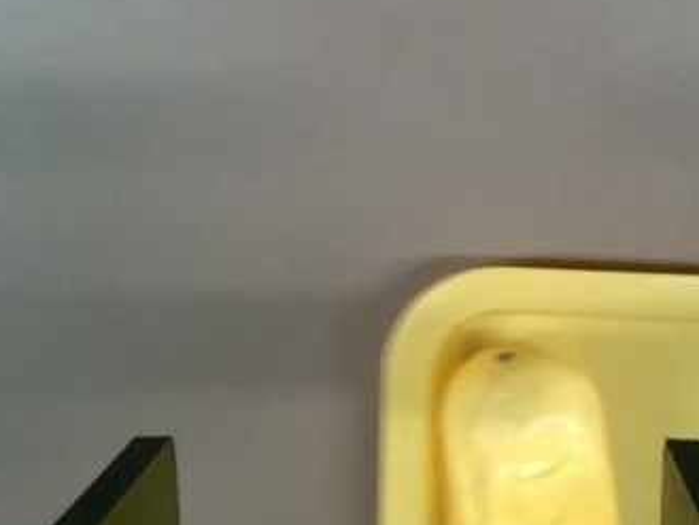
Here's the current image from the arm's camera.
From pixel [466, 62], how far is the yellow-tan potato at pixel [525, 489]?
126 mm
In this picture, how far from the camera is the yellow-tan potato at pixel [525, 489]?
239 mm
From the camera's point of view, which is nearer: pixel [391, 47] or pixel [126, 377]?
pixel [391, 47]
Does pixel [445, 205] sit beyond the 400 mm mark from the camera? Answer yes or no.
no
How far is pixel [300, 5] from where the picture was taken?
247 mm
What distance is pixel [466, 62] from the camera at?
241 mm
